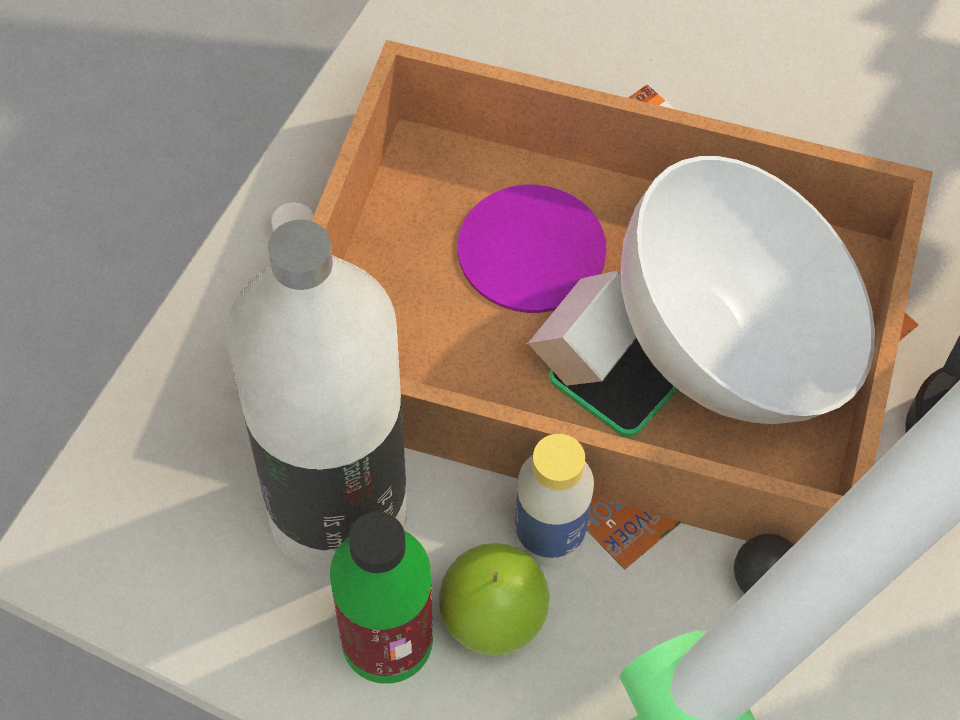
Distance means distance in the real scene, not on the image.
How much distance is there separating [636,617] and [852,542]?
34.2 cm

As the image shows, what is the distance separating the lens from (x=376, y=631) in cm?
94.4

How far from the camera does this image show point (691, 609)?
105.0 centimetres

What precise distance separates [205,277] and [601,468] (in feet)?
1.03

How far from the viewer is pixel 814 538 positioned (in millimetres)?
745

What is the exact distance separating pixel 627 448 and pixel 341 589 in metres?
0.20

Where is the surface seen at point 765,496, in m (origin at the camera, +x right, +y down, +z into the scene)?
(0.171, 0.082, 1.013)

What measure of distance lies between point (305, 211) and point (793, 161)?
332mm

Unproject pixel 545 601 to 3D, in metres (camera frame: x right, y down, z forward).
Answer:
(0.039, 0.143, 1.005)

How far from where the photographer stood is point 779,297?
1.13 m

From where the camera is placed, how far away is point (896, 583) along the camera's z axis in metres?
1.06

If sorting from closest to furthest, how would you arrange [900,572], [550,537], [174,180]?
[900,572] → [550,537] → [174,180]

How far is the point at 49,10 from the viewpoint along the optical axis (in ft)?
7.38

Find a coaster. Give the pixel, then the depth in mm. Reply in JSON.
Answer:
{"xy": [530, 247], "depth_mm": 1169}

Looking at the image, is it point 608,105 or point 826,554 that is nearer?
point 826,554

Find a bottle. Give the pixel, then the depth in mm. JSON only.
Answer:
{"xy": [383, 599], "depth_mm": 919}

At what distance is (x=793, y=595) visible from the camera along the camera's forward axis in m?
0.76

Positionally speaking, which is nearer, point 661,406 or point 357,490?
point 357,490

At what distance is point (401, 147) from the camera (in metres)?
1.21
